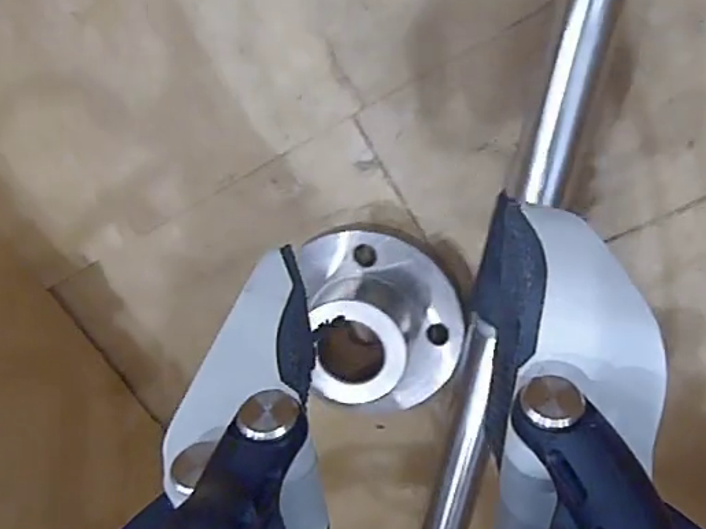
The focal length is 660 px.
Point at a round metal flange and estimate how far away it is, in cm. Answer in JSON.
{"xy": [385, 314], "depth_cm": 16.6}
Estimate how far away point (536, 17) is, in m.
0.15
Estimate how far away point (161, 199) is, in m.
0.18
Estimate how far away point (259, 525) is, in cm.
7.7
